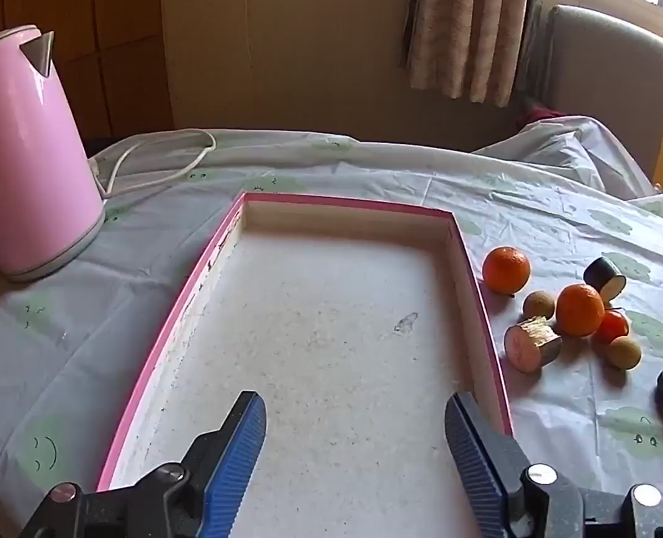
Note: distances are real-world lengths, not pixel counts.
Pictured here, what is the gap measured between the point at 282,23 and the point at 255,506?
1473 millimetres

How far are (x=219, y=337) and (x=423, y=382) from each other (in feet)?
0.43

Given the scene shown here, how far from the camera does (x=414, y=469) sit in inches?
6.81

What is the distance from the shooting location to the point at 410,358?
0.23 meters

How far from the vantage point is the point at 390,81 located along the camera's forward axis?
1206 mm

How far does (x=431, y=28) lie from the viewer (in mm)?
919

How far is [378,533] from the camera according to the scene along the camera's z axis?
14.6 centimetres

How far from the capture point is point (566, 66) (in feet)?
2.61

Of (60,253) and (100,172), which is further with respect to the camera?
(100,172)

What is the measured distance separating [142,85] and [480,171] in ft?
4.86

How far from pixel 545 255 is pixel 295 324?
251mm

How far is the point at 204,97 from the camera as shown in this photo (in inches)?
58.68

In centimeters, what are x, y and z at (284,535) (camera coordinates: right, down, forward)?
(-2.4, 12.2, 14.5)

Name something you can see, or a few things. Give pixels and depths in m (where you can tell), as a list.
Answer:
- pink kettle (20, 154)
- shallow pink-rimmed box (425, 308): 0.267 m
- white cord (157, 182)

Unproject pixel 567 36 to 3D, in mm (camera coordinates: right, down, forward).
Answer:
(634, -665, 764)

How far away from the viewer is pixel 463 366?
22.7 cm

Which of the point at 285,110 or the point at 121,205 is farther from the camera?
the point at 285,110

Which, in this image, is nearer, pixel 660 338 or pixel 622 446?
pixel 622 446
